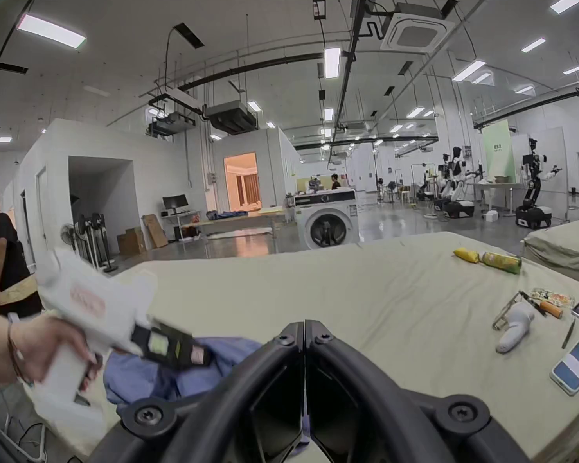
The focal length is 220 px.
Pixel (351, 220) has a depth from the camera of 2088 mm.
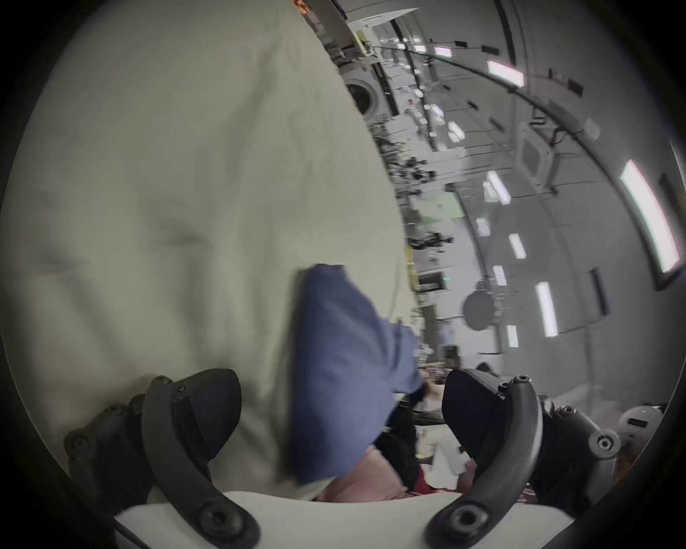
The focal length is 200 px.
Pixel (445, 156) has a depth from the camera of 5945 mm.
